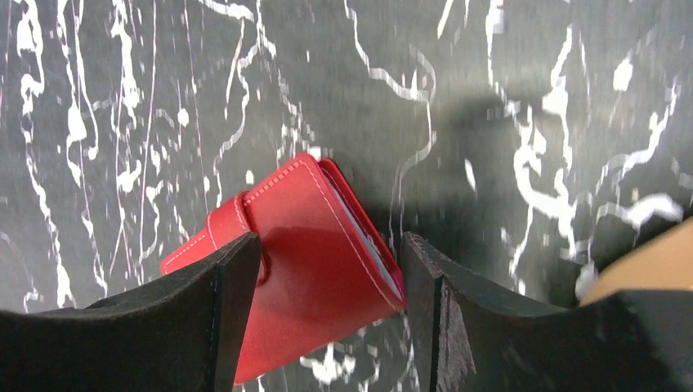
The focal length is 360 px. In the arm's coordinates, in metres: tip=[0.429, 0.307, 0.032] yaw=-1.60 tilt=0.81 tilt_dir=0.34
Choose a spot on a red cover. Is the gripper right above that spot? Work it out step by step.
Red cover: pixel (325, 291)
Going straight down, the gripper lands at: (328, 241)
Offset right in the image ~ 0.002 m
Offset up in the image ~ -0.020 m
Image right, in the arm's axes = (cos(yaw), sin(yaw)) = (cos(-1.60), sin(-1.60)) = (-0.029, -1.000)
Image up, in the arm's axes = (-sin(yaw), cos(yaw)) = (1.000, -0.029)
Move = offset right * image right + offset up * image up = 0.002 * (-0.029, -1.000) + (-0.020) * (1.000, -0.029) = (-0.020, -0.001) m
Goal = tip + move = (0.429, 0.307) + (-0.020, -0.001) = (0.409, 0.306) m
Distance to move = sqrt((-0.020)**2 + (-0.001)**2) = 0.02002 m
Lined up (within 0.02 m)? 0.02002 >= 0.02, so no
